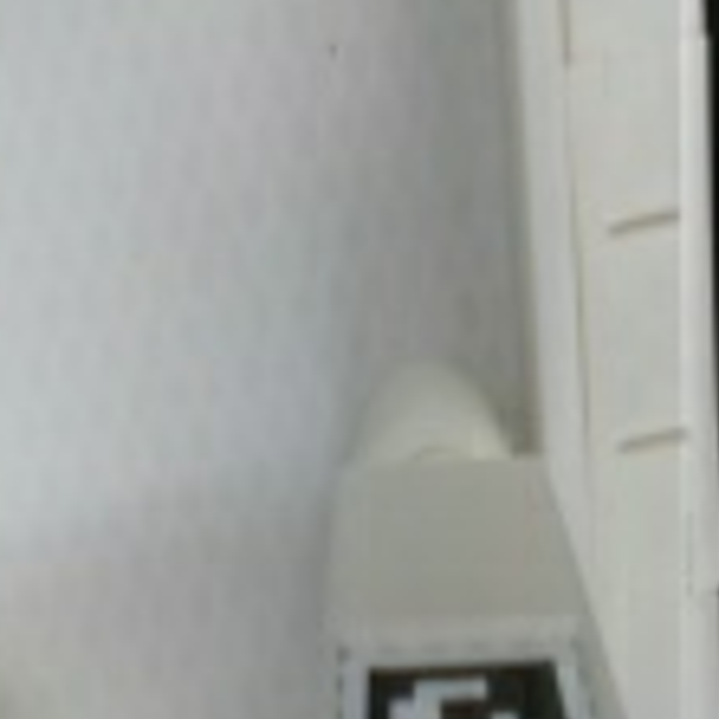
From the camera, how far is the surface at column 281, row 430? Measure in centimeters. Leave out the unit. 18.9
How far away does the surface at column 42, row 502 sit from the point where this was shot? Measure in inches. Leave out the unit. 7.5
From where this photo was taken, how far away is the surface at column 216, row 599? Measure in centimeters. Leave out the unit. 19.2
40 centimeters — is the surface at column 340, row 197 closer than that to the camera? Yes.
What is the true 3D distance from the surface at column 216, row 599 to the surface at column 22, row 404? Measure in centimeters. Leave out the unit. 4.0
